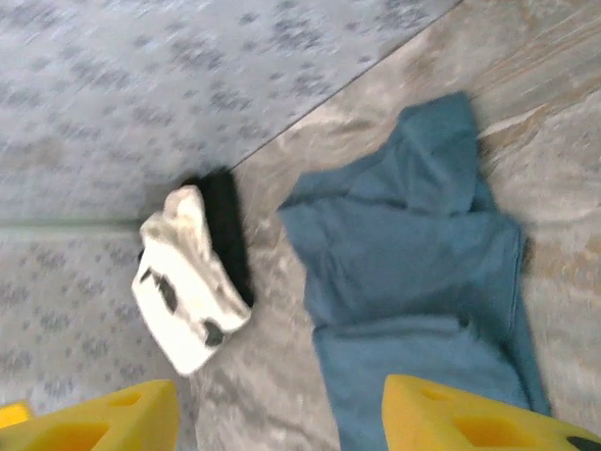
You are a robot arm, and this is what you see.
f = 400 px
From the fingertips, the distance to the cloth @ (404, 244) comes to 11.0in.
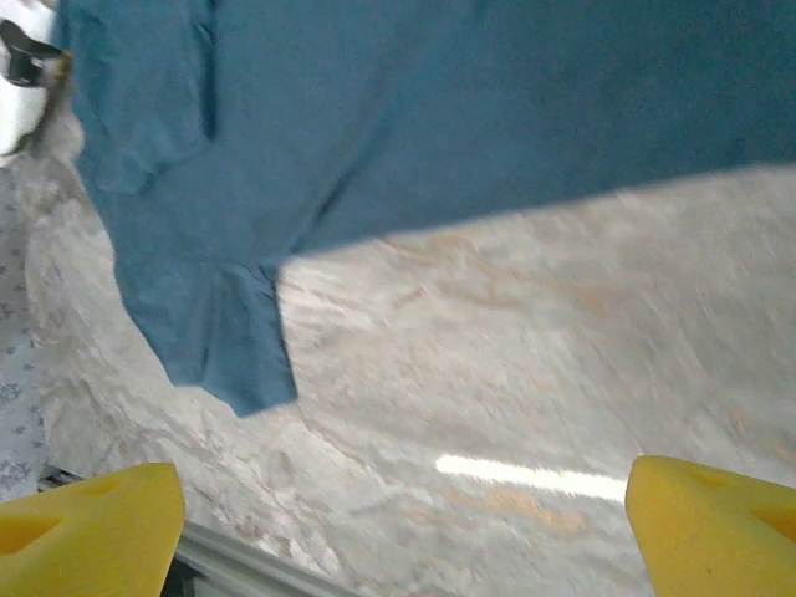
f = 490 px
From the fingertips, the distance to the fabric @ (264, 131) comes to 12.0in.
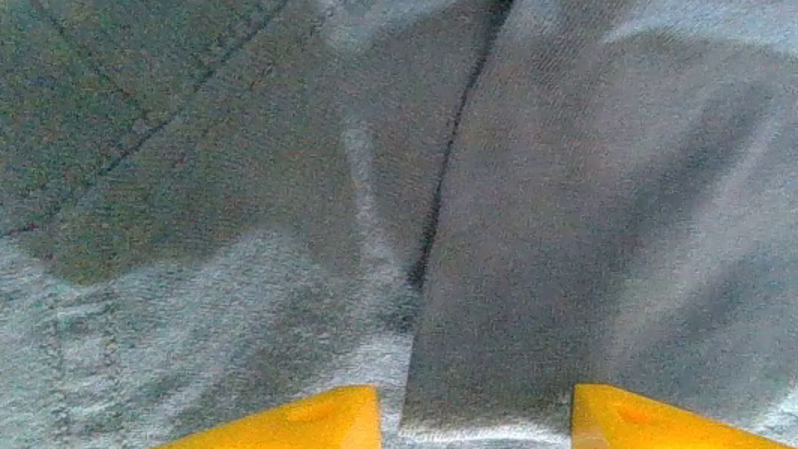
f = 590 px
From the fingertips, the distance to the cloth @ (570, 111) comes to 2.1in.
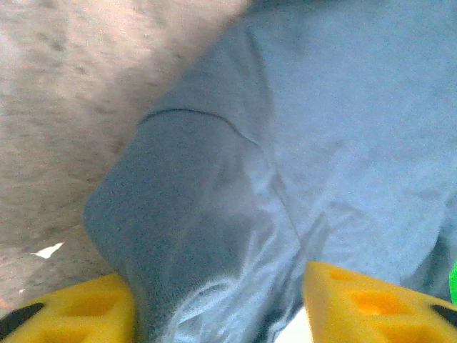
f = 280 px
From the fingertips, the distance to the cloth @ (300, 146) comes to 3.3in.
